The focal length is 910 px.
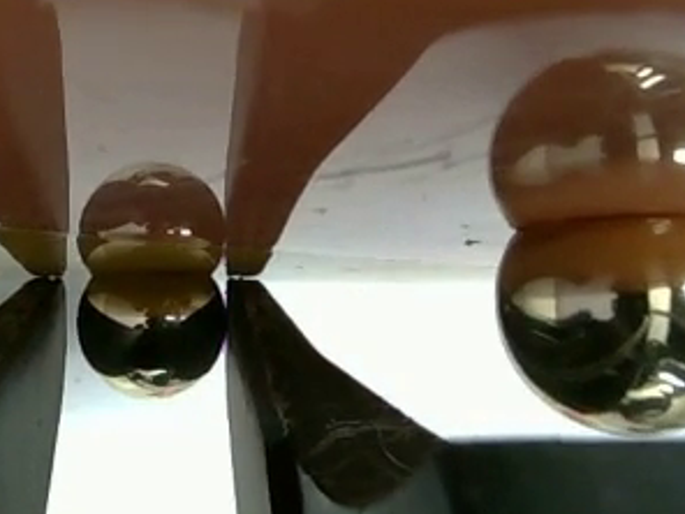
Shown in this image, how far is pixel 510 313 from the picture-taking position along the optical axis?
9.1cm

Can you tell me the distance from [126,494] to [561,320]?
23.4 cm

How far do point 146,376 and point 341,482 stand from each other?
0.07 metres

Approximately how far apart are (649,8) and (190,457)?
0.27 meters

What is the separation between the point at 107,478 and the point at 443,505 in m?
0.26

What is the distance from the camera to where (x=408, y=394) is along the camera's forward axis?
397mm

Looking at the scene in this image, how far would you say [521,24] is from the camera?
0.06m

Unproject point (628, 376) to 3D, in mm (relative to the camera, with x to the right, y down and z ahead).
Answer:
(24, 10, 85)

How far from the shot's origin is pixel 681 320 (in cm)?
8.4

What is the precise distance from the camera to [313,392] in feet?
0.32

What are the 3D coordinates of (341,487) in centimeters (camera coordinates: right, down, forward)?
(0.0, 1.7, 6.8)

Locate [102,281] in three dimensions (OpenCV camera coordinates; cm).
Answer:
(-3.7, 0.4, 13.7)

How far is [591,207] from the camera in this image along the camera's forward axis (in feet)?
0.29

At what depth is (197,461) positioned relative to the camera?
313 millimetres

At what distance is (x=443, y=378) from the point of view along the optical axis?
0.41 m

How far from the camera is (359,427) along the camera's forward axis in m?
0.09
